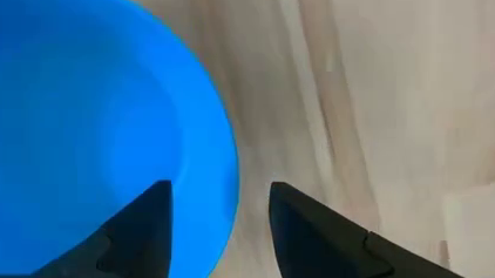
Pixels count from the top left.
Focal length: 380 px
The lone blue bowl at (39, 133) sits 4 inches from the gripper's fingertips.
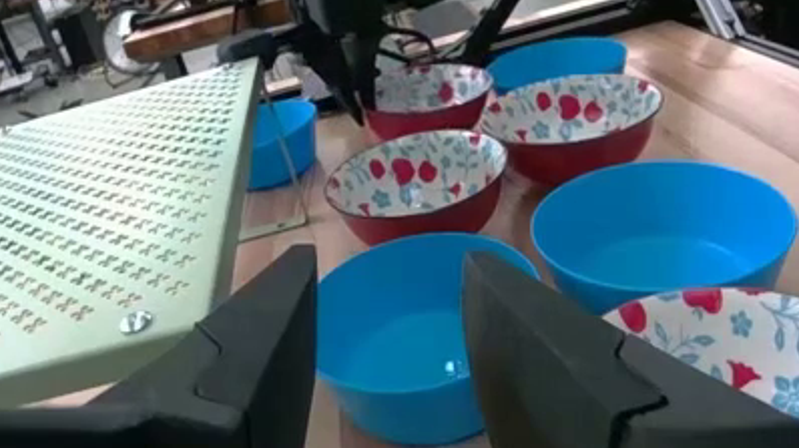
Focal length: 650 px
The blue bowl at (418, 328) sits 11 inches from the gripper's fingertips.
